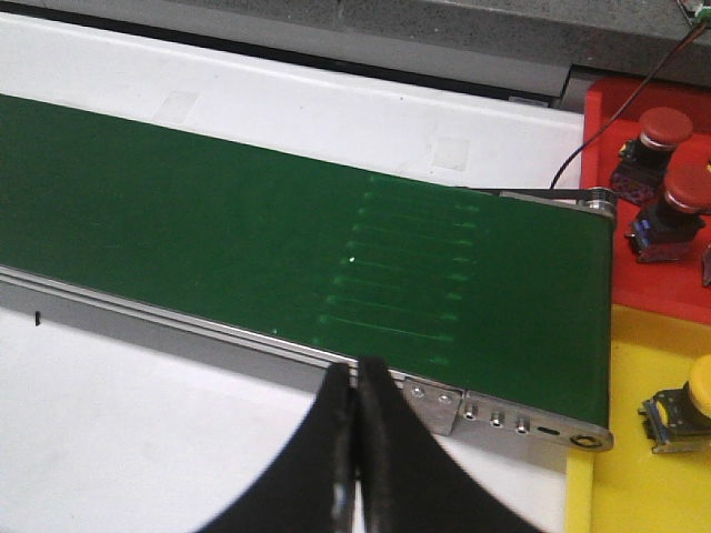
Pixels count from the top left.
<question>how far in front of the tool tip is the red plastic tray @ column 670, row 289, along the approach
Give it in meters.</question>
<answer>0.284 meters</answer>
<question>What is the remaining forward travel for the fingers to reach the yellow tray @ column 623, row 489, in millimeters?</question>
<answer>167 millimeters</answer>
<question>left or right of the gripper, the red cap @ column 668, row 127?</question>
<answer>Right</answer>
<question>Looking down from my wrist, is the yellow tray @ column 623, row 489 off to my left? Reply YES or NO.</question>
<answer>NO</answer>
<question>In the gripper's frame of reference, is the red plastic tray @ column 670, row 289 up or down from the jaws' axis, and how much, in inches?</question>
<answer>Down: 3.9 inches</answer>
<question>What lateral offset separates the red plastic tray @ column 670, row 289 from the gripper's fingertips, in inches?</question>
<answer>Right: 9.3 inches</answer>
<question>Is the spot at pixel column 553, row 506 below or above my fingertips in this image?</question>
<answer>Below</answer>
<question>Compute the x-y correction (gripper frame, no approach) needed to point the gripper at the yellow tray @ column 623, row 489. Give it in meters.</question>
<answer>Right: 0.161 meters, then down: 0.181 meters</answer>
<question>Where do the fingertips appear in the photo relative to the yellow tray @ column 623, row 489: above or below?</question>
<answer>Above</answer>
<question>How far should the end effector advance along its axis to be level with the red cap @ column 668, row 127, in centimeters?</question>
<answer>32.2 centimeters</answer>
